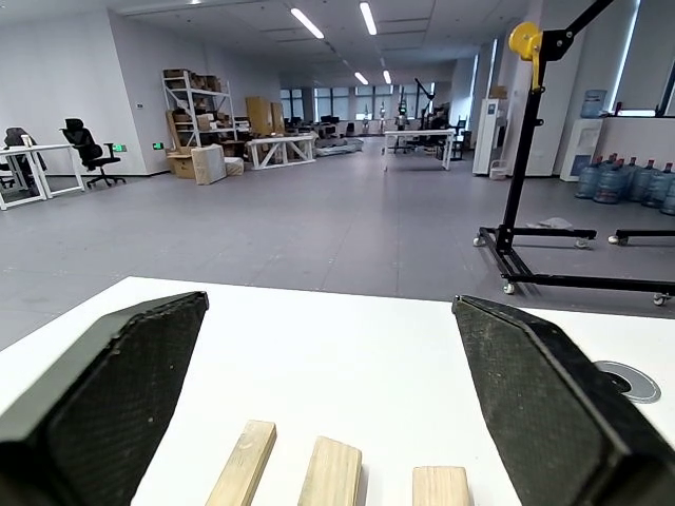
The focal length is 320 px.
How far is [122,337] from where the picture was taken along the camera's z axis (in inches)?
2.45

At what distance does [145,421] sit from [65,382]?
0.84 inches

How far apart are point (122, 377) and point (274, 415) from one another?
0.261m

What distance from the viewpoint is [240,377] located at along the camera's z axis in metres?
0.342

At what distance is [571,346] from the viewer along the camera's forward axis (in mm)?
60

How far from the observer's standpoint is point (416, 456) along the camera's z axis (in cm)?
25.7

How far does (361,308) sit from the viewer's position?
1.492ft

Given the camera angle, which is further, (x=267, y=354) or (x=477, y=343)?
(x=267, y=354)

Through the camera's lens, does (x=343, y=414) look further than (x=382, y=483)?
Yes

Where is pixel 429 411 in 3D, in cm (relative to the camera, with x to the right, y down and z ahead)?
(8.6, 12.6, 29.7)

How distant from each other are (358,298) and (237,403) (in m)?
0.228

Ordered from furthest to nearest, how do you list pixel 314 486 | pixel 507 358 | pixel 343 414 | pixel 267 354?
pixel 267 354, pixel 343 414, pixel 314 486, pixel 507 358

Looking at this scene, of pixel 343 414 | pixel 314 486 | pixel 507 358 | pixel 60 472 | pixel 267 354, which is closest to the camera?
pixel 60 472

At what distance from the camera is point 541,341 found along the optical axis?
61 millimetres

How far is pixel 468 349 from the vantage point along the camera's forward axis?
0.089 metres

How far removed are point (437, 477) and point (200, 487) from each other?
17.3 centimetres

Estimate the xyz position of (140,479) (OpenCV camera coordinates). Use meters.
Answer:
(-0.041, 0.042, 0.066)

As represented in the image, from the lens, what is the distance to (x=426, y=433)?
0.277 meters

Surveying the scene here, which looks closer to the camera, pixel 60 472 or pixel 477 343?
pixel 60 472

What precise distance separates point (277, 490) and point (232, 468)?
3.8cm

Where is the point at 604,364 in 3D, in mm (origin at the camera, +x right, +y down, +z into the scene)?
(286, 94, 342)

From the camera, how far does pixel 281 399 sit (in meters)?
0.315

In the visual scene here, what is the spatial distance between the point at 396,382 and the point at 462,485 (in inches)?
4.76
